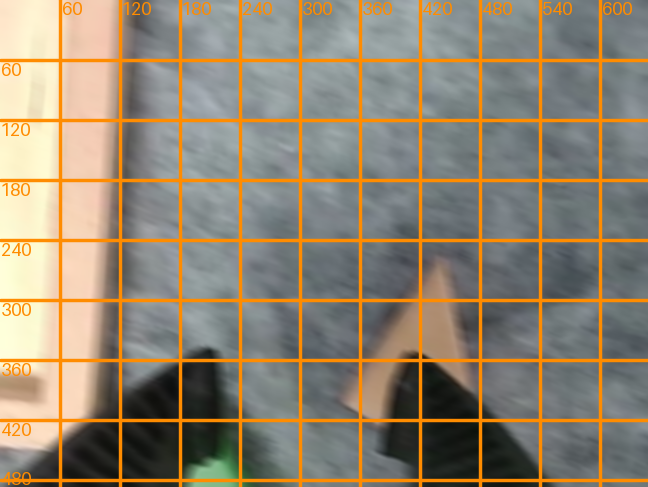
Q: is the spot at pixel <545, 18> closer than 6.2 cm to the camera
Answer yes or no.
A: No.
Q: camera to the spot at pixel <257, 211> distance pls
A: 14.5 cm.
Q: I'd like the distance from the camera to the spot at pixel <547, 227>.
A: 14.9 cm.
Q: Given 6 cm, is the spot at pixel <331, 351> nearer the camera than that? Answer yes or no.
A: No.
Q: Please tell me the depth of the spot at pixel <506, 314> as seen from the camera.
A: 15.0 cm.
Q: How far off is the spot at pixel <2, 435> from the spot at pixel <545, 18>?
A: 13.4 cm.
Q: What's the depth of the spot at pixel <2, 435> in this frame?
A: 13.6 cm.
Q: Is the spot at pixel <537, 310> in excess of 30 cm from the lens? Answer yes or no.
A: No.
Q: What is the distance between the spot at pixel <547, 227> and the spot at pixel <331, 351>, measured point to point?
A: 5.1 cm.
